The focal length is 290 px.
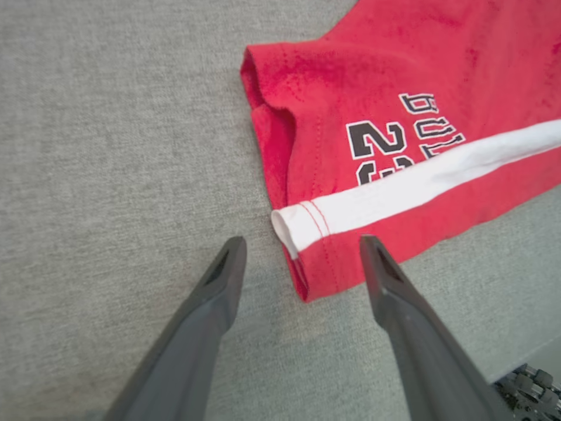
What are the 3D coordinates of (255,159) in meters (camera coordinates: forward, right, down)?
(0.127, -0.011, -0.022)

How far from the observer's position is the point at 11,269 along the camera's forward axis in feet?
0.345

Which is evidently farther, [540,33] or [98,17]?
[540,33]

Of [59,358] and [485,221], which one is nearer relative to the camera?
[59,358]

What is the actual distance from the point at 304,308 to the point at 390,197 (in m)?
0.062

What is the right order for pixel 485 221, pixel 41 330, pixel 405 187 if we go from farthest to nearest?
pixel 485 221 > pixel 405 187 > pixel 41 330

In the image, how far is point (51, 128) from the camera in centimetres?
11.3

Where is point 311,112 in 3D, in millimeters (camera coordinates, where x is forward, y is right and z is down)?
(119, 13, -41)

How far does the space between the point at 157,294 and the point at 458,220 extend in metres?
0.142

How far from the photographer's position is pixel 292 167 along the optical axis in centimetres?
12.0

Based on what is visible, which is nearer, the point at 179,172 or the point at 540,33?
the point at 179,172

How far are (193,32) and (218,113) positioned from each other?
0.040 metres

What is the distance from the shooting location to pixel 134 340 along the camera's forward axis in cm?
11.0

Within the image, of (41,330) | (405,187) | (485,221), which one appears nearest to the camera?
(41,330)

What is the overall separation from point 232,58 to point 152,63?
3.3cm

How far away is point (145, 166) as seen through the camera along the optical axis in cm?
11.7

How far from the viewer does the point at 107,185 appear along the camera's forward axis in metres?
0.114

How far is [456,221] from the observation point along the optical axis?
138 millimetres

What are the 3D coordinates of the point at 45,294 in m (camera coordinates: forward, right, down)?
(0.106, -0.082, 0.029)

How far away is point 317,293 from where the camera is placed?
121mm

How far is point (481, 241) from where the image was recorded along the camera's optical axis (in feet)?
0.492

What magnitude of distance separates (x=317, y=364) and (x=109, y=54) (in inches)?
6.16

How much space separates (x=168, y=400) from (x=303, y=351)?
0.078 metres
